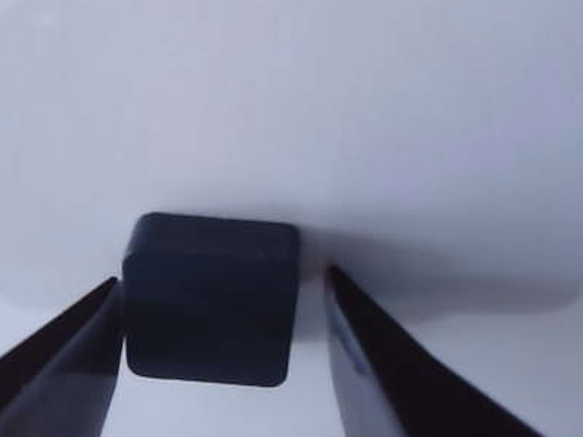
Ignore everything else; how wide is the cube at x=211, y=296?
3.0cm
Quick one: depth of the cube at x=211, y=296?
11.4cm
